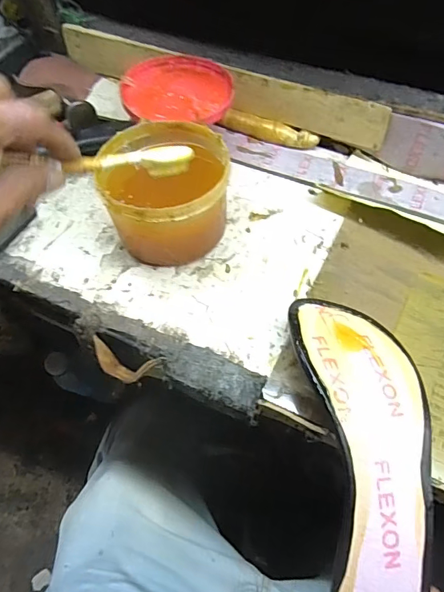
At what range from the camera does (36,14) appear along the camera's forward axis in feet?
1.884

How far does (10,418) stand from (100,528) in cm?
77.4

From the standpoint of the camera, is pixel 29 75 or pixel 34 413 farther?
pixel 34 413

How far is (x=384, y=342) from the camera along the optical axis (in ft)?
1.163

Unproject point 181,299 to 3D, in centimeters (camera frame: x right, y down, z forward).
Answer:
(-3.8, 0.3, 41.3)

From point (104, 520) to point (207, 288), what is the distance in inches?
11.03

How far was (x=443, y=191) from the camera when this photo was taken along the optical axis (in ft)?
1.543

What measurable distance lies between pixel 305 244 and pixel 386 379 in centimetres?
16.4

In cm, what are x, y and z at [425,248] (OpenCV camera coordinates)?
(19.7, -4.6, 42.3)

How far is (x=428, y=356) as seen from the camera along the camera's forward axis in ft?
1.200

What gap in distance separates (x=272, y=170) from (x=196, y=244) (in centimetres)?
13.7

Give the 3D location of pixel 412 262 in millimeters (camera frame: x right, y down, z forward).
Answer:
(181, -32, 415)

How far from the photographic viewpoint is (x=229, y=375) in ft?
1.173

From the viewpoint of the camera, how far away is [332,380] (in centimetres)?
31.5

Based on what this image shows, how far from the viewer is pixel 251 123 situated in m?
0.511

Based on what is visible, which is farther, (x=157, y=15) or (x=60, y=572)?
(x=157, y=15)

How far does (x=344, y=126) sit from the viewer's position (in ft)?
1.536

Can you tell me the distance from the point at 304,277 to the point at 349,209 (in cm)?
9.4

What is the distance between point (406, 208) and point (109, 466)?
476 millimetres

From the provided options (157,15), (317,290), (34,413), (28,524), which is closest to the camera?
(317,290)

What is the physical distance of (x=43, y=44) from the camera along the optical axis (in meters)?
0.612

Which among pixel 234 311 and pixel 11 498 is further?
pixel 11 498

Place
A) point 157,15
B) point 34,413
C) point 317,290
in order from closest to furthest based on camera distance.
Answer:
point 317,290, point 157,15, point 34,413
